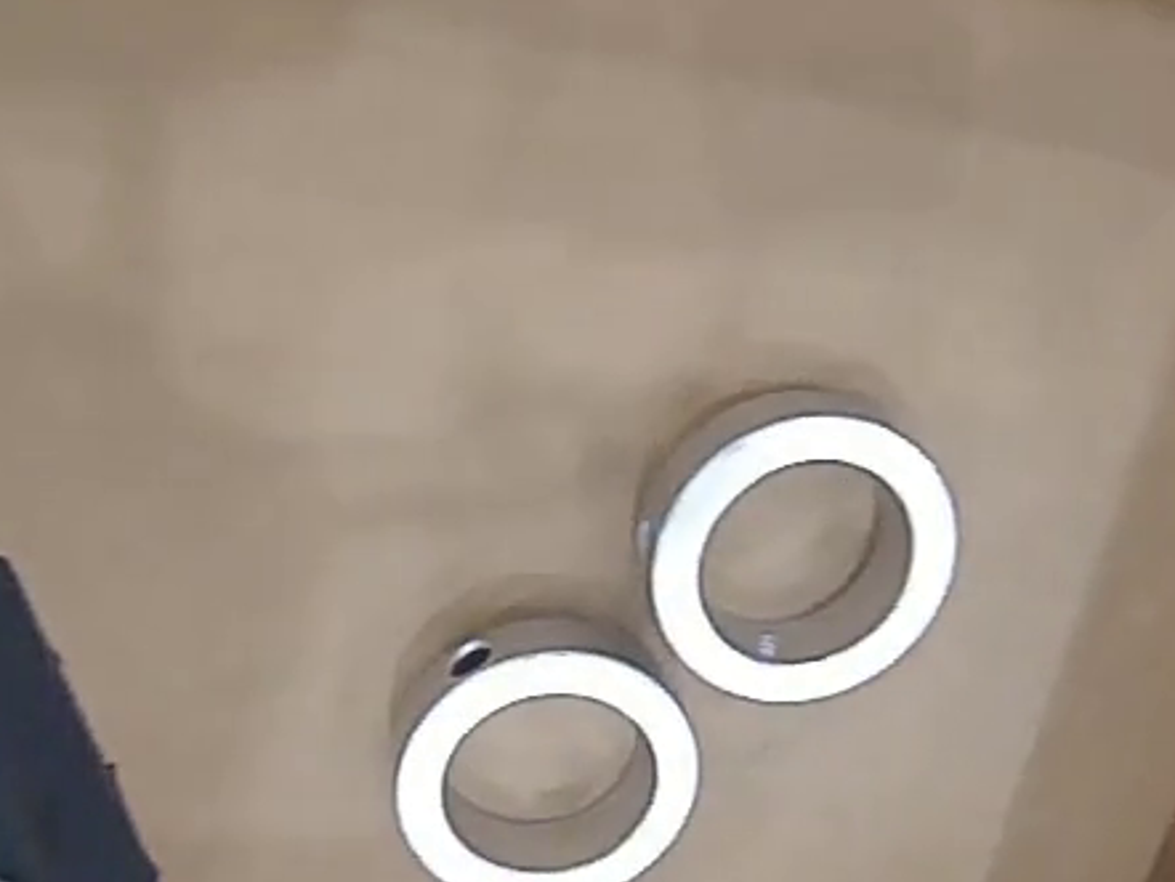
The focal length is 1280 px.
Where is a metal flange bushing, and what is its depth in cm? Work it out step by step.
Position in the image: (774, 660)
Edges: (641, 547), (955, 547)
Size in the image = 955 − 641 = 314 px
True size ≈ 5.1 cm
Depth = focal length × true size ÷ size in the image = 1280 × 5.1 ÷ 314 = 20.8 cm
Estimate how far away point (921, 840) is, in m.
0.250
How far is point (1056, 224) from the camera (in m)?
0.198
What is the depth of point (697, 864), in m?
0.240
